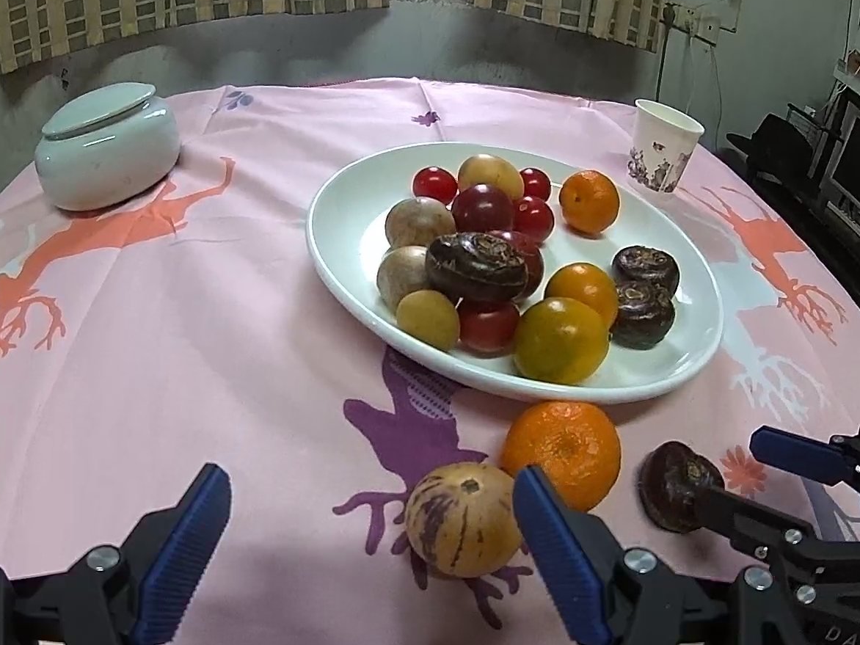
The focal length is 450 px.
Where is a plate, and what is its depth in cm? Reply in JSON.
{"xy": [347, 213], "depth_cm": 27.2}
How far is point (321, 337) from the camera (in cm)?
22.4
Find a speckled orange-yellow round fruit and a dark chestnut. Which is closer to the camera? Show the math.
Speckled orange-yellow round fruit: at (461, 524), depth ≈ 12.9 cm
Dark chestnut: at (473, 265), depth ≈ 18.1 cm
Depths: 12.9 < 18.1
Closer: speckled orange-yellow round fruit
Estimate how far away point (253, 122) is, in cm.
40.7
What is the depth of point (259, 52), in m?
0.812
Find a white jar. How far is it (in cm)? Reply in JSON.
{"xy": [111, 143], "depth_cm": 28.7}
